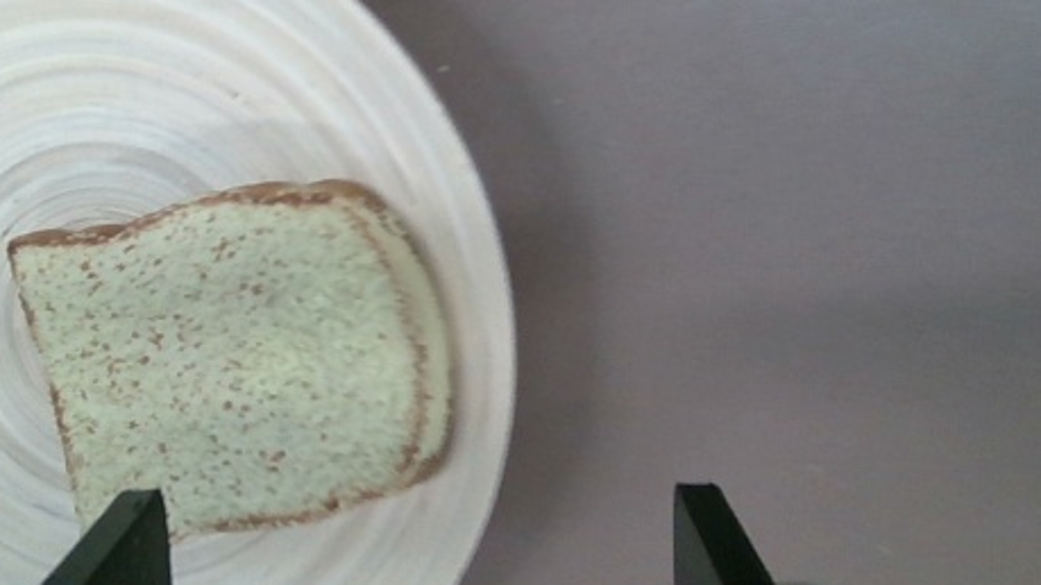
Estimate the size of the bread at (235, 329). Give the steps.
Actual size ≈ 10.9 cm
Opposite edges: (207, 198), (278, 526)
Apparent size = √((278 − 207)² + (526 − 198)²) = 336 px
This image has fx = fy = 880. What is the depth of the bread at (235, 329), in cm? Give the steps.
Depth = focal length × actual size ÷ apparent size = 880 × 10.9 ÷ 336 = 28.5 cm
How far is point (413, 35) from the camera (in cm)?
29.5
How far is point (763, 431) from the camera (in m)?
0.287
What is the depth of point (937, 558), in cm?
28.2
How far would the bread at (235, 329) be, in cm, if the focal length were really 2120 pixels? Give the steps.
Depth = focal length × actual size ÷ apparent size = 2120 × 10.9 ÷ 336 = 68.8 cm
